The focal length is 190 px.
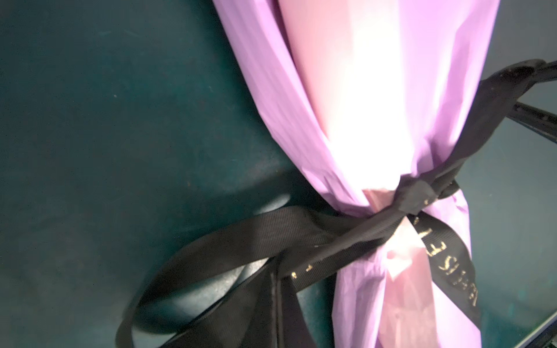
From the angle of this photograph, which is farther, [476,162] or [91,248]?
[476,162]

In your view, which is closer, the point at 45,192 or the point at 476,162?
the point at 45,192

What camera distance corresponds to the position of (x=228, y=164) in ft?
0.363

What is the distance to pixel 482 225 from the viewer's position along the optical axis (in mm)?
203

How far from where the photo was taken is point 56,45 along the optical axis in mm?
83

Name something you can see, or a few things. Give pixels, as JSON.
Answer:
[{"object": "knot", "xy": [417, 195]}, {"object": "paper", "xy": [346, 105]}]

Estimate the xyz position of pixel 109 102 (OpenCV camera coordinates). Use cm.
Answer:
(-7.7, -3.0, 9.0)

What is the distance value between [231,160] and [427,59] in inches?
4.52

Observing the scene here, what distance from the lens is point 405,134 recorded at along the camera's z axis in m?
0.113

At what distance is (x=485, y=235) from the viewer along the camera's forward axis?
20.7 centimetres

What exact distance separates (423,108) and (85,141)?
0.174 metres

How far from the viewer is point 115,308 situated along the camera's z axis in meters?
0.097

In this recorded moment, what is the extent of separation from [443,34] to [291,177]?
0.338 feet

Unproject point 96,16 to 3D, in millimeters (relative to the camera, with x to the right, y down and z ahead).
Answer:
(-80, -64, 86)

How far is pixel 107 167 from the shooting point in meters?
0.092

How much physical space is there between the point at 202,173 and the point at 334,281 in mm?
114

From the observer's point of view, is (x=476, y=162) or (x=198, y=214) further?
(x=476, y=162)

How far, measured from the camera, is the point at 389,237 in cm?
10.6
